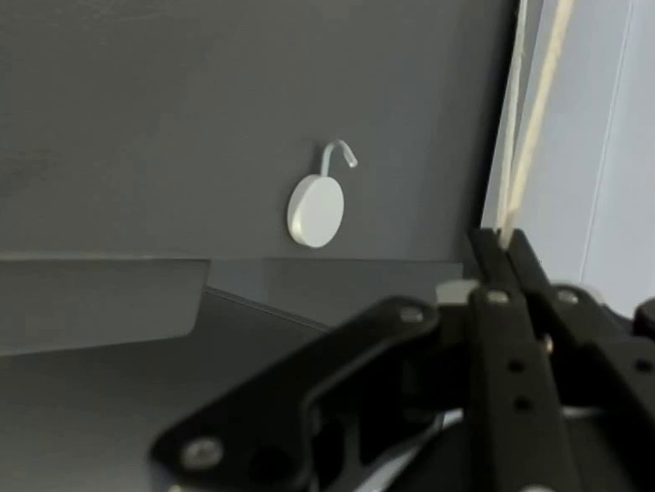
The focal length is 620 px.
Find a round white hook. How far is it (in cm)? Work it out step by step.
Pixel: (316, 211)
Opposite edges: (305, 245), (335, 140)
Size in the image = sqrt((335 - 305)^2 + (245 - 140)^2) = 109 px
Physical size: about 5.2 cm
Distance = focal length * physical size / size in the image = 620 * 5.2 / 109 = 29.6 cm
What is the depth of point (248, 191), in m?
0.255
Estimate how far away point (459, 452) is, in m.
0.087
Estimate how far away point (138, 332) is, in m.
0.234
